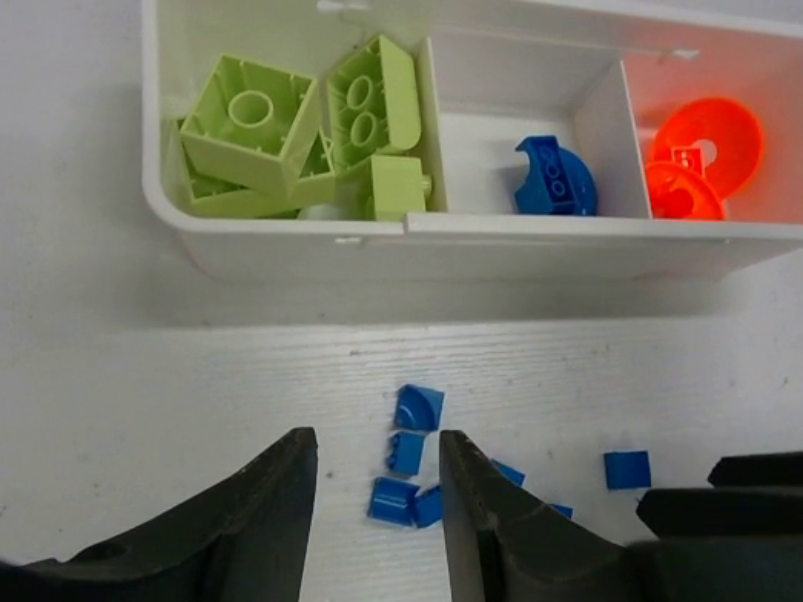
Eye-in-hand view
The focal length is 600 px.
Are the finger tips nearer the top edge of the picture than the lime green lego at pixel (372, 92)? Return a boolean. False
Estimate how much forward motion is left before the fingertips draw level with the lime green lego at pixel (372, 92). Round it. 14 cm
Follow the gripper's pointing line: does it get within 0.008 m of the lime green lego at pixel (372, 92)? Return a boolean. False
